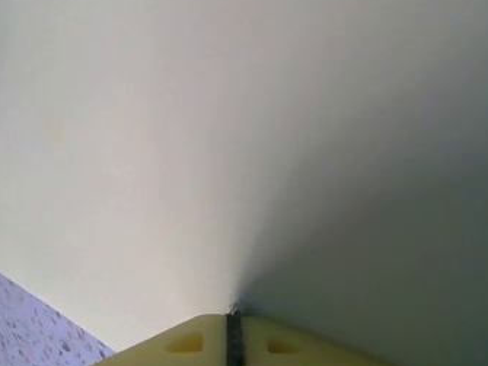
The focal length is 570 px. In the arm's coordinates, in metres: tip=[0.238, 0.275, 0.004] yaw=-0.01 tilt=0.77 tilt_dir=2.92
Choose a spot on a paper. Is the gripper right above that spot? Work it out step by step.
Paper: pixel (273, 59)
Going straight down, the gripper lands at: (246, 342)
Offset right in the image ≈ 0.006 m
Offset up in the image ≈ 0.048 m
Image right, in the arm's axes = (cos(yaw), sin(yaw)) = (cos(-0.01), sin(-0.01)) = (1.000, -0.010)
Image up, in the arm's axes = (-sin(yaw), cos(yaw)) = (0.010, 1.000)
Move = offset right × image right + offset up × image up = 0.006 × (1.000, -0.010) + 0.048 × (0.010, 1.000) = (0.006, 0.048) m
Target = tip + move = (0.238, 0.275) + (0.006, 0.048) = (0.244, 0.323) m
Length of the move = √(0.006² + 0.048²) = 0.048 m
Lined up (within 0.02 m)? 0.048 ≥ 0.02, so no
